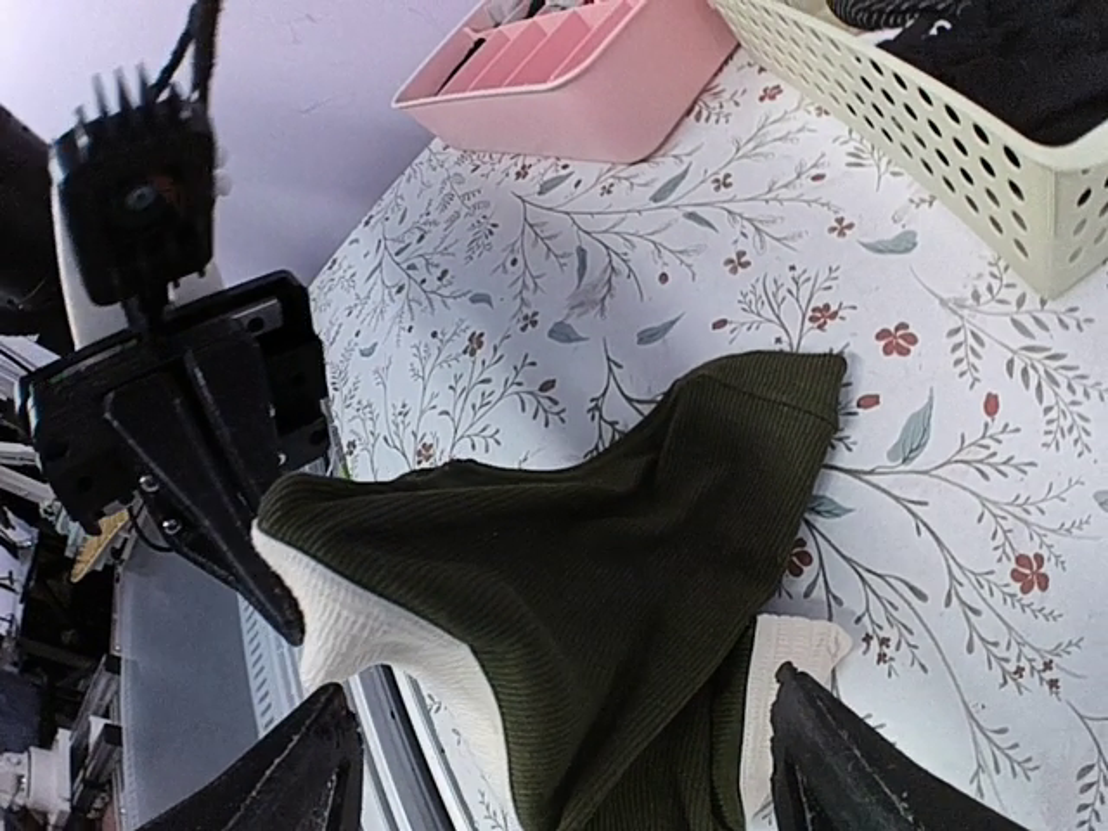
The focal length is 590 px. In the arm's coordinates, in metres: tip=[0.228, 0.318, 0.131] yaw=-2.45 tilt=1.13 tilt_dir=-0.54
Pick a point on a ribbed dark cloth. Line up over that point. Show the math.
Ribbed dark cloth: at (601, 584)
Spot straight below the gripper: (751, 717)
Gap right in the image ≈ -0.032 m
Gap up in the image ≈ 0.046 m
Image right, in the arm's axes = (cos(yaw), sin(yaw)) = (cos(-2.45), sin(-2.45)) = (-0.770, -0.638)
Image up, in the arm's axes = (-sin(yaw), cos(yaw)) = (0.638, -0.770)
Move = gap right * image right + gap up * image up = -0.032 * (-0.770, -0.638) + 0.046 * (0.638, -0.770) = (0.054, -0.015) m
Target = tip + move = (0.228, 0.318) + (0.054, -0.015) = (0.282, 0.303) m
Length of the move = sqrt(0.054^2 + (-0.015)^2) = 0.056 m
Lined up before moving (within 0.02 m)? 0.056 >= 0.02, so no
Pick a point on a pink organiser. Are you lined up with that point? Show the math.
Pink organiser: at (594, 82)
Spot straight below the gripper: (751, 717)
Gap right in the image ≈ -0.003 m
Gap up in the image ≈ 0.314 m
Image right, in the arm's axes = (cos(yaw), sin(yaw)) = (cos(-2.45), sin(-2.45)) = (-0.770, -0.638)
Image up, in the arm's axes = (-sin(yaw), cos(yaw)) = (0.638, -0.770)
Move = gap right * image right + gap up * image up = -0.003 * (-0.770, -0.638) + 0.314 * (0.638, -0.770) = (0.203, -0.240) m
Target = tip + move = (0.228, 0.318) + (0.203, -0.240) = (0.431, 0.078) m
Length of the move = sqrt(0.203^2 + (-0.240)^2) = 0.314 m
Lined up (within 0.02 m)? 0.314 >= 0.02, so no
